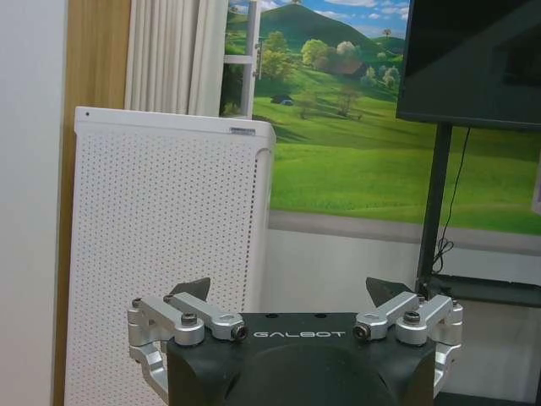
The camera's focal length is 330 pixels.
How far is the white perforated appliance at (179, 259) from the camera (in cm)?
97.1
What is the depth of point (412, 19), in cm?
104.9
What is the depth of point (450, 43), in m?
1.055
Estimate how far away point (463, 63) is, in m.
1.060
